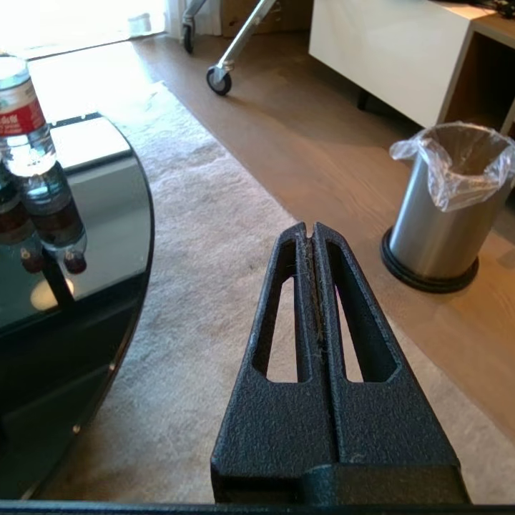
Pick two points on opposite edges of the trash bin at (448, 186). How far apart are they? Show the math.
Physical span: about 36.3 cm
Edges: (406, 283), (476, 126)
Span in the image = sqrt((476 - 406)^2 + (283 - 126)^2) = 172 px
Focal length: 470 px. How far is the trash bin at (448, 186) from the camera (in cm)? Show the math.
Distance = focal length * physical span / span in the image = 470 * 36.3 / 172 = 99.2 cm
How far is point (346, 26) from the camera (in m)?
1.452
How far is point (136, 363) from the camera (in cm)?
90.3
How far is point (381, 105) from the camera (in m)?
1.623
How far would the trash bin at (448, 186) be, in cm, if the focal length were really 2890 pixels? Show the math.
Distance = focal length * physical span / span in the image = 2890 * 36.3 / 172 = 609.9 cm
